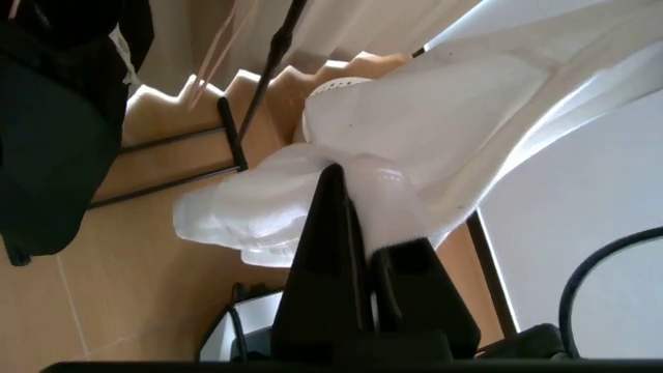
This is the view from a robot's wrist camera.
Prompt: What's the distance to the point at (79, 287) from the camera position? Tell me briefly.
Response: Estimated at 1102 mm.

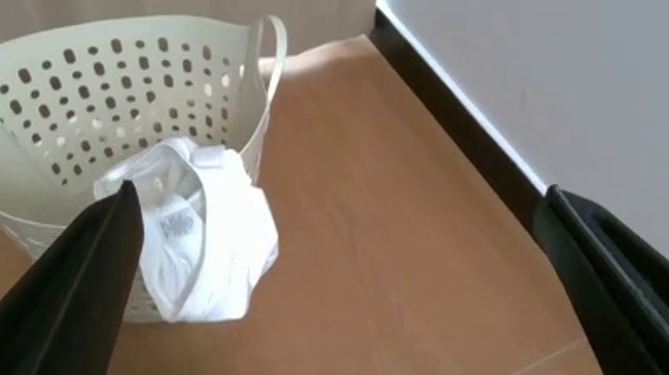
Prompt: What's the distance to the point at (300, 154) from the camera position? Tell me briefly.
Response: Estimated at 1060 mm.

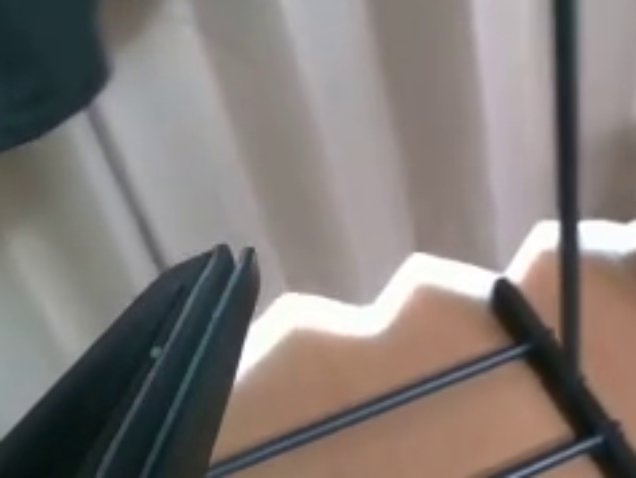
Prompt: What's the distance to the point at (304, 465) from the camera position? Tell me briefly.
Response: Estimated at 1026 mm.

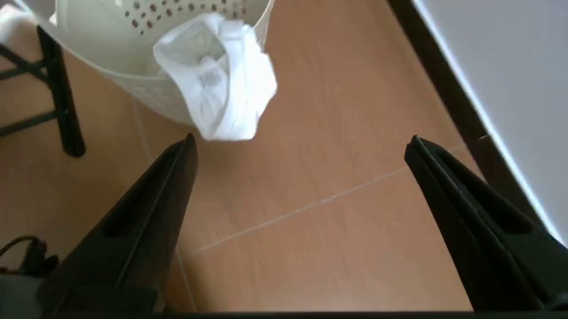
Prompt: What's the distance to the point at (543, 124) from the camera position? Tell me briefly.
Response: Estimated at 603 mm.

